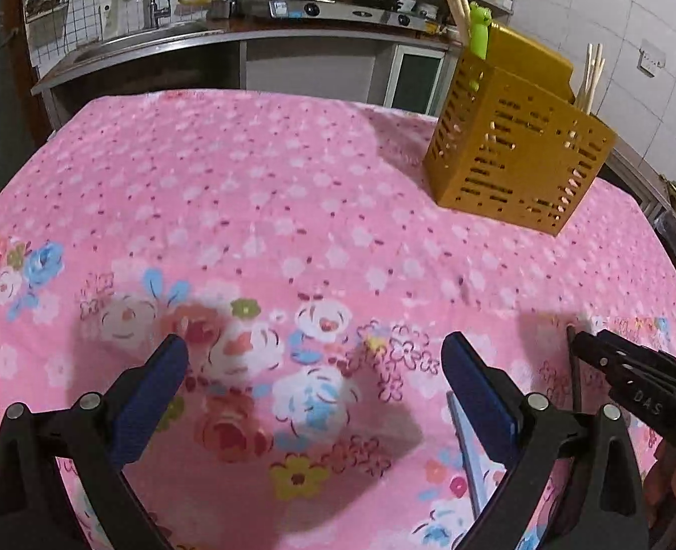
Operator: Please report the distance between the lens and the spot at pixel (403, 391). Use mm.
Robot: about 154 mm
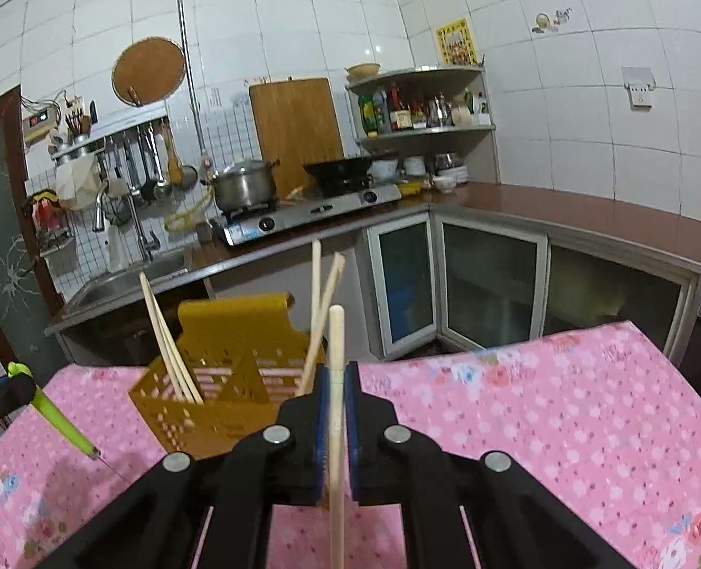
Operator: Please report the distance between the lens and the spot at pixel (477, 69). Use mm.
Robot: about 1313 mm
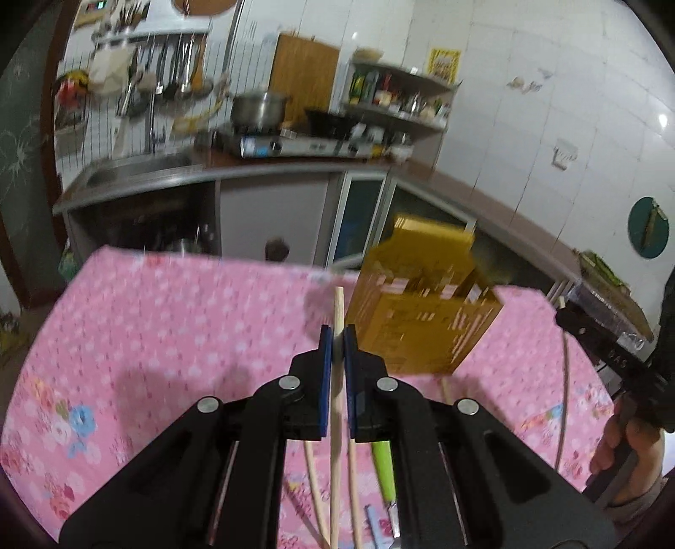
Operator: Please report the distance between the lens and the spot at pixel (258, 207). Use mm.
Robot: about 1042 mm
